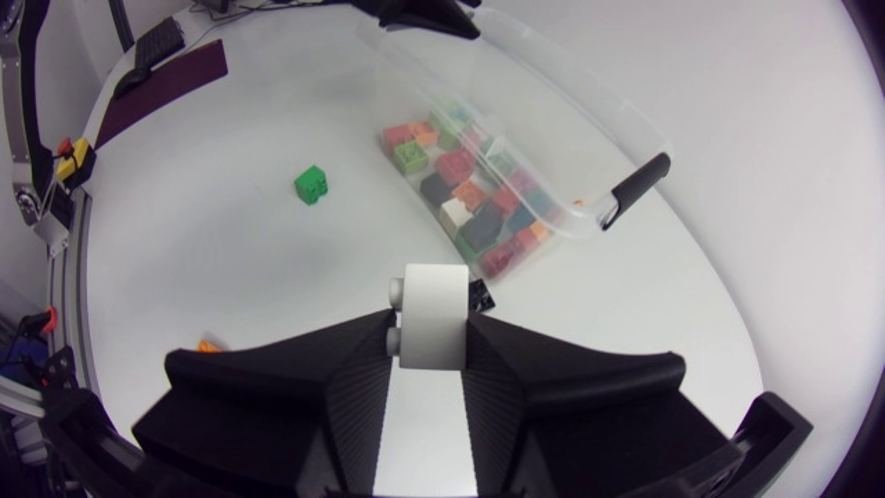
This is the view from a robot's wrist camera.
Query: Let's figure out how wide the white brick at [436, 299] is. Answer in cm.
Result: 2.1 centimetres
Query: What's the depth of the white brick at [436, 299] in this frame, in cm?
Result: 9.2 centimetres
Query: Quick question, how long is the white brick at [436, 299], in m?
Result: 0.032 metres
